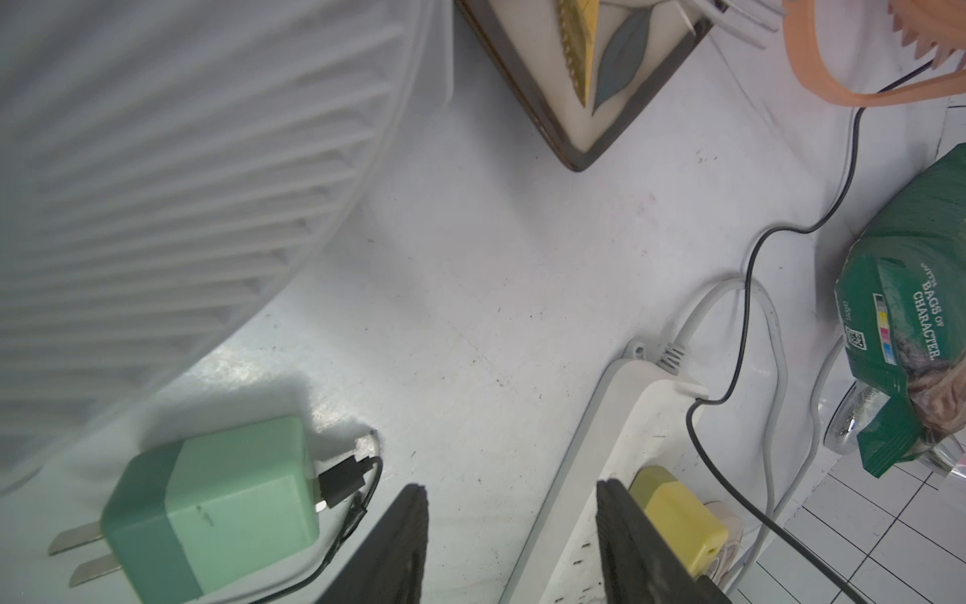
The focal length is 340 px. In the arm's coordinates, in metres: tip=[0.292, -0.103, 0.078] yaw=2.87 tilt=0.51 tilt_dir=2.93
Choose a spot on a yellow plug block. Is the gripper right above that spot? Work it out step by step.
Yellow plug block: at (689, 527)
Where the gripper would land: (421, 370)
Error right in the picture ≈ 0.121 m
Error up in the picture ≈ -0.099 m
Picture right, in the arm's axes = (cos(yaw), sin(yaw)) = (cos(2.87), sin(2.87)) = (-0.963, 0.268)
Picture up, in the arm's axes = (-sin(yaw), cos(yaw)) = (-0.268, -0.963)
Move = error right × picture right + error up × picture up = 0.121 × (-0.963, 0.268) + (-0.099) × (-0.268, -0.963) = (-0.090, 0.128) m
New position = tip + move = (0.292, -0.103) + (-0.090, 0.128) = (0.202, 0.025) m
Distance to move = √((-0.090)² + 0.128²) = 0.156 m
Lined up (within 0.02 m)? 0.156 ≥ 0.02, so no
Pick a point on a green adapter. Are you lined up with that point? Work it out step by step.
Green adapter: at (209, 510)
Where the gripper would land: (421, 370)
Error right in the picture ≈ -0.072 m
Error up in the picture ≈ -0.007 m
Picture right, in the arm's axes = (cos(yaw), sin(yaw)) = (cos(2.87), sin(2.87)) = (-0.963, 0.268)
Picture up, in the arm's axes = (-sin(yaw), cos(yaw)) = (-0.268, -0.963)
Move = error right × picture right + error up × picture up = -0.072 × (-0.963, 0.268) + (-0.007) × (-0.268, -0.963) = (0.071, -0.013) m
New position = tip + move = (0.292, -0.103) + (0.071, -0.013) = (0.363, -0.116) m
Distance to move = √(0.071² + (-0.013)²) = 0.072 m
Lined up (within 0.02 m)? 0.072 ≥ 0.02, so no
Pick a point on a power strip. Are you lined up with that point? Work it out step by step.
Power strip: at (632, 433)
Where the gripper would land: (421, 370)
Error right in the picture ≈ 0.112 m
Error up in the picture ≈ -0.063 m
Picture right, in the arm's axes = (cos(yaw), sin(yaw)) = (cos(2.87), sin(2.87)) = (-0.963, 0.268)
Picture up, in the arm's axes = (-sin(yaw), cos(yaw)) = (-0.268, -0.963)
Move = error right × picture right + error up × picture up = 0.112 × (-0.963, 0.268) + (-0.063) × (-0.268, -0.963) = (-0.091, 0.091) m
New position = tip + move = (0.292, -0.103) + (-0.091, 0.091) = (0.201, -0.012) m
Distance to move = √((-0.091)² + 0.091²) = 0.129 m
Lined up (within 0.02 m)? 0.129 ≥ 0.02, so no
